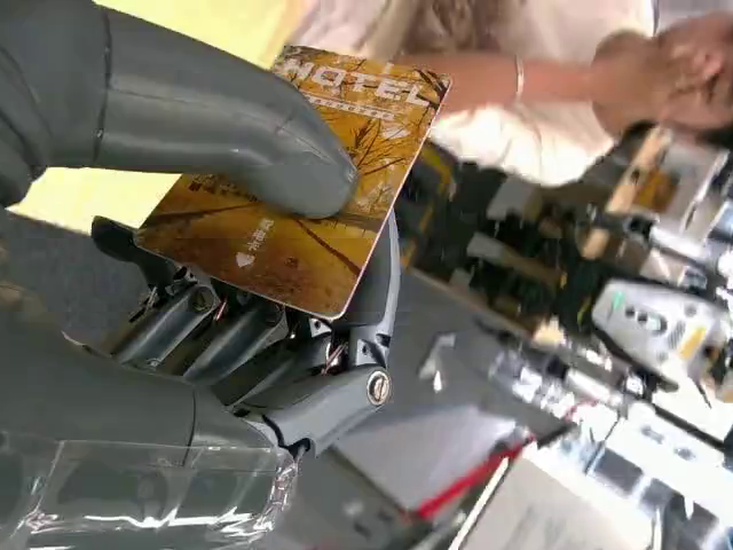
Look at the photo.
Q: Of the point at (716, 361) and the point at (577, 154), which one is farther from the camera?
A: point at (716, 361)
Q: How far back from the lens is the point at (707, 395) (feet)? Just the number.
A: 5.5
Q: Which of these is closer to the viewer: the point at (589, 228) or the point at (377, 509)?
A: point at (377, 509)
